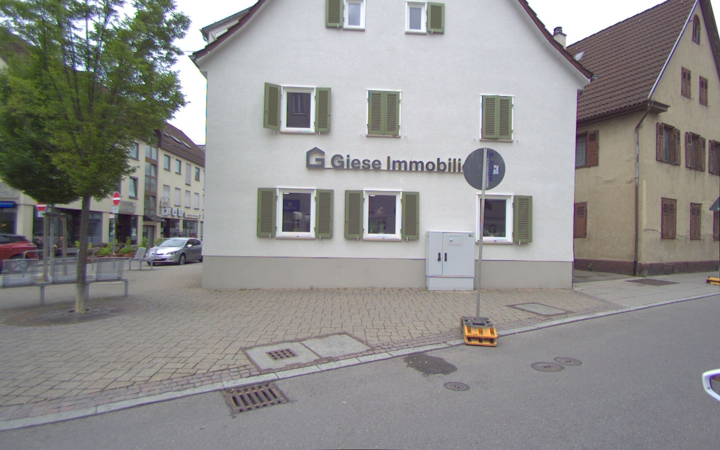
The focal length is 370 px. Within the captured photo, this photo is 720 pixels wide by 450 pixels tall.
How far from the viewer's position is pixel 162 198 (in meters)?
35.0

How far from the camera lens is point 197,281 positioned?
10158mm

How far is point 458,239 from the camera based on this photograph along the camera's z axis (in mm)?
9114

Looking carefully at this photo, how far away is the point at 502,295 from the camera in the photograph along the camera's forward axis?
8.27 metres

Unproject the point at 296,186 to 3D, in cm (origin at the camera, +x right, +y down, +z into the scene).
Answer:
(-167, -99, 934)

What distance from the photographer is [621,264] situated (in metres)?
13.5

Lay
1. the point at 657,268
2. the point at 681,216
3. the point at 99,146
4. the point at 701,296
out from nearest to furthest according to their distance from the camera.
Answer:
the point at 99,146, the point at 701,296, the point at 657,268, the point at 681,216

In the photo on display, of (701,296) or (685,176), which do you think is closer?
(701,296)

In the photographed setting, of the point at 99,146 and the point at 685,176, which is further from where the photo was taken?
the point at 685,176

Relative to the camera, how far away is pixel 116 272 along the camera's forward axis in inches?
315

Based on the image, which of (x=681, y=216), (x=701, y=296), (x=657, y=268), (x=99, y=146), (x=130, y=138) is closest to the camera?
(x=99, y=146)

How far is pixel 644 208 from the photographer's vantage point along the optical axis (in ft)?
43.7

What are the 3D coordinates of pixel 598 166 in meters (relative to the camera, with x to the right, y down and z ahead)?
(9.16, -2.29, 14.36)

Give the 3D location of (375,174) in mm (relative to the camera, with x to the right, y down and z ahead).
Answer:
(339, -1299, 9420)

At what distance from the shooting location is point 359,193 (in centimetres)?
931

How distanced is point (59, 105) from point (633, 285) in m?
13.8

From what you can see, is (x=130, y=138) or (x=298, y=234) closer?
(x=130, y=138)

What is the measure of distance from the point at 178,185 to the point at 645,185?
38.9 m

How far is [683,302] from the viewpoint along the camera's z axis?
8127 millimetres

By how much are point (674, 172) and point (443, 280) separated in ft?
39.4

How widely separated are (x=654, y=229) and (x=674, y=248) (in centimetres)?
167

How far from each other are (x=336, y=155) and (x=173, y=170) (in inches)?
1332

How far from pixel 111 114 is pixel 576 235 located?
1582 cm
